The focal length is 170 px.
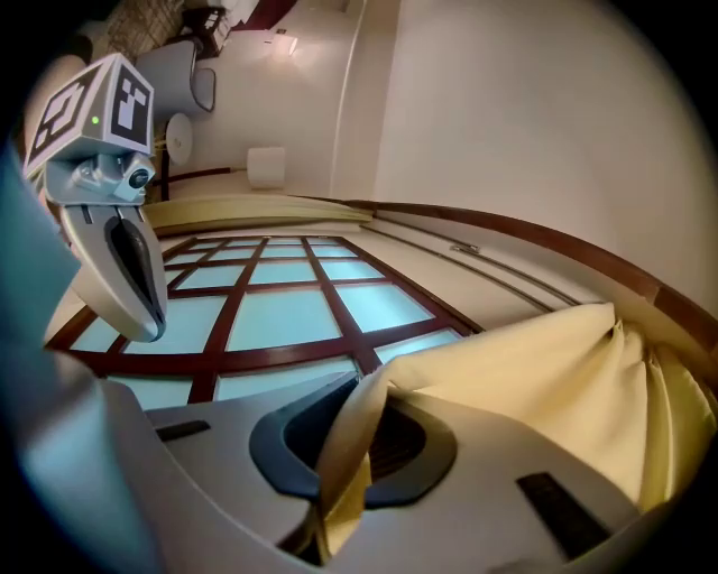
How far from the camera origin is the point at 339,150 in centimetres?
178.5

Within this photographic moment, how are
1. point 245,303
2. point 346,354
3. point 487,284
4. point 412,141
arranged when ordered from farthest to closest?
1. point 412,141
2. point 487,284
3. point 245,303
4. point 346,354

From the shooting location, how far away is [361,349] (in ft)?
0.93

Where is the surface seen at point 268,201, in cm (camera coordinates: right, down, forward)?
(-70.3, -65.5, 109.2)

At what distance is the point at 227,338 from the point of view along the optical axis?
253mm

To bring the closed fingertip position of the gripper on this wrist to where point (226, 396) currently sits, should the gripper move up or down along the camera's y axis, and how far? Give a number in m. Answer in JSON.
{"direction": "down", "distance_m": 0.089}

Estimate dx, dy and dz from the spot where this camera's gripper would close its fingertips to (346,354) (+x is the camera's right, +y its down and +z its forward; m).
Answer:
(-0.020, 0.057, 0.162)

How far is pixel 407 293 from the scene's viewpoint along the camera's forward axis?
20.01 inches

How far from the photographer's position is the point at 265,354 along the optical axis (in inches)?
9.45

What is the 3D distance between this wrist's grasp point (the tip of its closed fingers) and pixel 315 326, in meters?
0.24

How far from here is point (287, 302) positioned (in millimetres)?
391

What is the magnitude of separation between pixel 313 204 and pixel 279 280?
3.346ft

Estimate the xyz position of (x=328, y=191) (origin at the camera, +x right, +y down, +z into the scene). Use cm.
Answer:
(-44.2, -125.8, 198.6)

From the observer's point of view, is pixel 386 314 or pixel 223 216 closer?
pixel 386 314

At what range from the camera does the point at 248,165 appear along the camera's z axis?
1.21 meters

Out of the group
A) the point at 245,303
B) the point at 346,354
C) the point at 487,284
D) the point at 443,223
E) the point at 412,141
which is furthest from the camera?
the point at 412,141

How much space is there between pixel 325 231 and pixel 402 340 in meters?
1.42

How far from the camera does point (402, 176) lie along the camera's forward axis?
5.048ft

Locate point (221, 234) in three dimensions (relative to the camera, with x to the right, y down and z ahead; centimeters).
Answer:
(-111.0, -42.3, 107.5)

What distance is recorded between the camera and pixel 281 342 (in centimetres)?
27.2

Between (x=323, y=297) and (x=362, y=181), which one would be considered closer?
(x=323, y=297)

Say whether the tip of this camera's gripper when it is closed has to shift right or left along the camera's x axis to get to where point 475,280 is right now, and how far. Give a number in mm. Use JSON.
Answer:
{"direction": "right", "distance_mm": 487}

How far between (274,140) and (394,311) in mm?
2228

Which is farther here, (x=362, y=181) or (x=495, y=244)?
(x=362, y=181)

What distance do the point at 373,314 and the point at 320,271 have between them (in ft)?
0.97

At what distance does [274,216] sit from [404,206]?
3.264 ft

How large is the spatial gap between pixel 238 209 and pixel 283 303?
1179 millimetres
